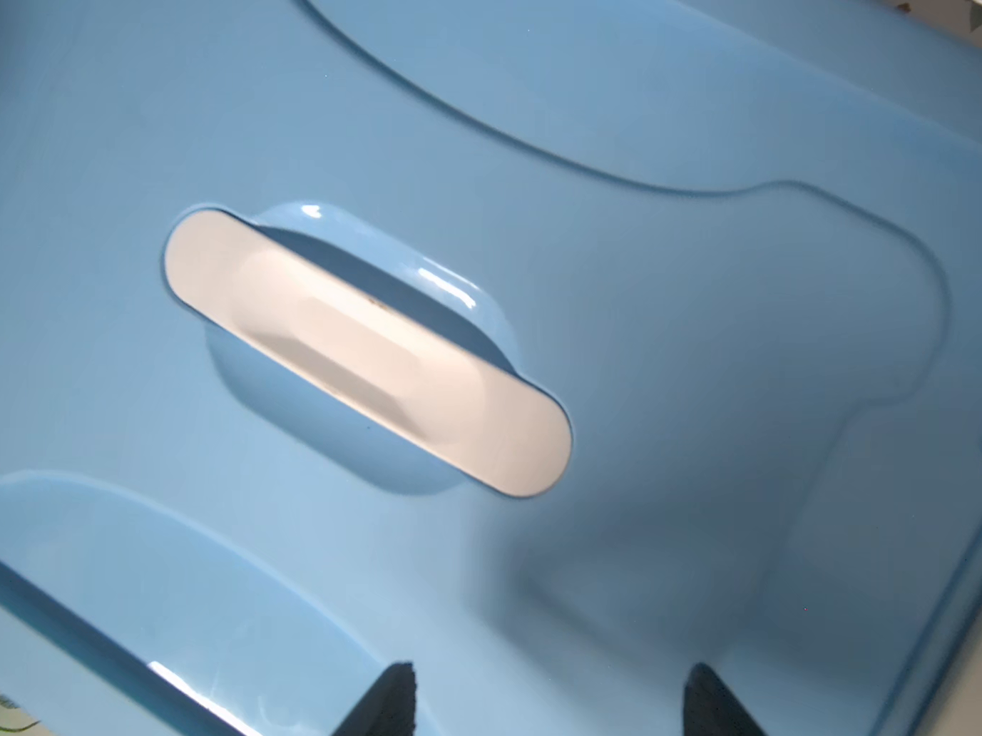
**Question:** Along the approach direction, how far is the lid past the fingertips? (in cm) Just the number.
**Answer:** 4.6

**Question:** Along the approach direction, how far is the white handle past the fingertips? (in cm) Just the number.
**Answer:** 5.1

**Question:** Sideways distance, fingertips to the lid? (in cm)
**Answer:** right: 6.3

**Question:** Should the TCP slide left or right to align with the white handle?
**Answer:** left

**Question:** wrist camera: gripper needs up or down to point at the white handle?
**Answer:** up

